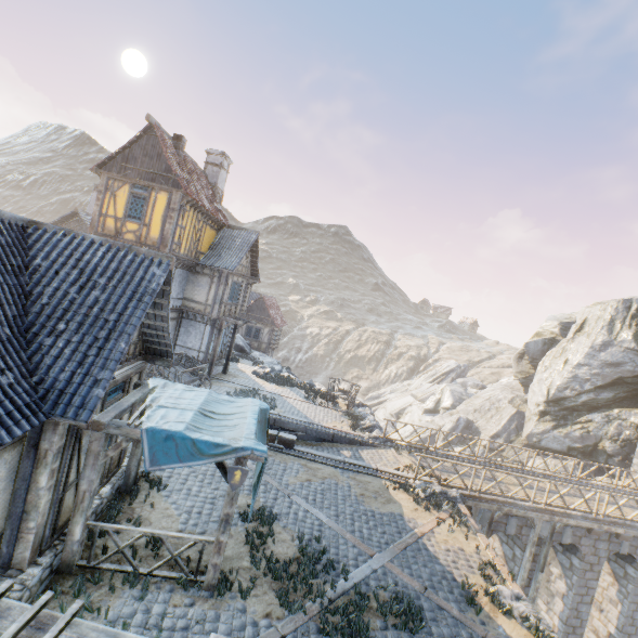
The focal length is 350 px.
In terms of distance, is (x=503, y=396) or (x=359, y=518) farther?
(x=503, y=396)

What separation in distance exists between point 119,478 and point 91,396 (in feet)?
15.9

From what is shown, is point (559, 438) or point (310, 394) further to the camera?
point (559, 438)

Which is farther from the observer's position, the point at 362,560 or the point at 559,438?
the point at 559,438

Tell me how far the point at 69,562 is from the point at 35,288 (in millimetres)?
5331

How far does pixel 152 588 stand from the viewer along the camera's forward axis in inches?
270

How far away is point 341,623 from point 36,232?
33.6 ft

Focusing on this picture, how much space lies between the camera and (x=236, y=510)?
9863 mm

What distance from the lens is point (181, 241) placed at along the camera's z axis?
59.5ft

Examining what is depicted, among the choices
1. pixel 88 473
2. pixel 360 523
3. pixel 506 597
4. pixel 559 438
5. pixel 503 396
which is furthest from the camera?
pixel 503 396

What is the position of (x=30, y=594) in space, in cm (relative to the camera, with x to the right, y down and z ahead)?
(-487, 465, 590)

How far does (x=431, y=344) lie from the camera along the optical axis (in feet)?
255

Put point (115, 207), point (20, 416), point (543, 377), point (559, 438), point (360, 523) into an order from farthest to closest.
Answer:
point (543, 377) > point (559, 438) > point (115, 207) > point (360, 523) > point (20, 416)

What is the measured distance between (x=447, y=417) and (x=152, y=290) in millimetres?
40478

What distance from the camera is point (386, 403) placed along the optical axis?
5232 centimetres

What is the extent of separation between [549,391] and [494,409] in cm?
863

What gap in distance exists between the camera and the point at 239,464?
23.0ft

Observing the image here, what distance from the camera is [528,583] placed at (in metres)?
15.3

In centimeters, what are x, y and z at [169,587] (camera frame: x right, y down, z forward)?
(-298, 537, 696)

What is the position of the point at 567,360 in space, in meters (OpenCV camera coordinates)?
(21.76, 3.62, 30.30)

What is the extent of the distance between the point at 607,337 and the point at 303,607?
31224 millimetres

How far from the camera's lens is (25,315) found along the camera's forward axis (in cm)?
643

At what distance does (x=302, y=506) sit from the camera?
1086cm
